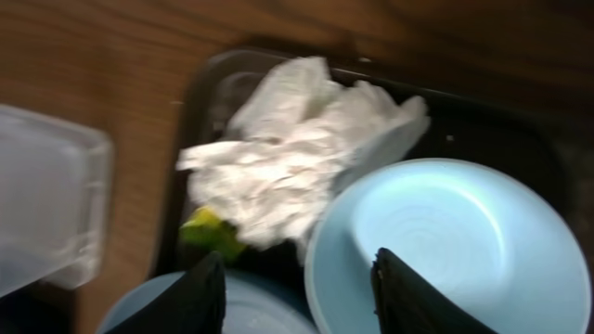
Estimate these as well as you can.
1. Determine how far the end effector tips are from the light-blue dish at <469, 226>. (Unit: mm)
128 mm
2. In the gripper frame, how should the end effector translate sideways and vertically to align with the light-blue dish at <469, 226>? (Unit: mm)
right by 101 mm, down by 33 mm
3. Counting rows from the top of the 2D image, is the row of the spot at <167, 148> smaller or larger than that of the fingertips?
smaller
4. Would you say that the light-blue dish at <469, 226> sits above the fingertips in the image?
yes
